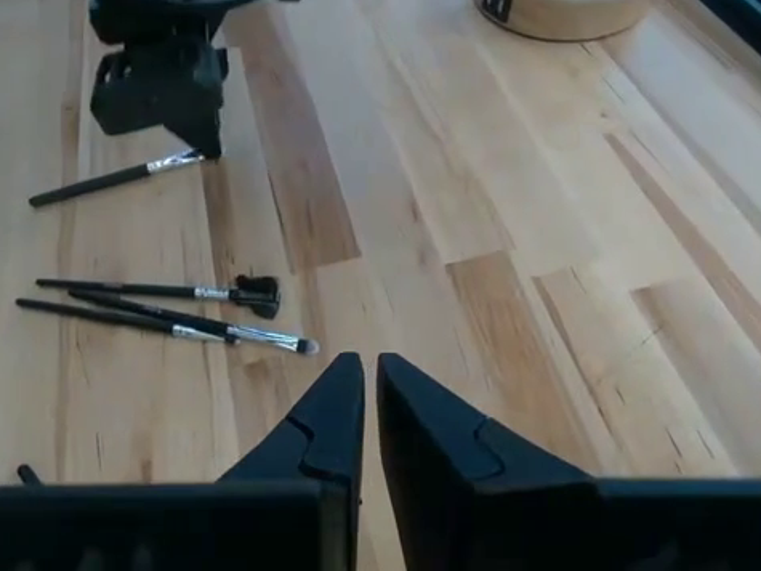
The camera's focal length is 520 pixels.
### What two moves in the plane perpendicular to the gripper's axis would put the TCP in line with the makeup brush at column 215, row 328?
left by 7.3 cm; down by 7.0 cm

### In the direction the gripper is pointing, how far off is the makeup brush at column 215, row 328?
16.9 cm

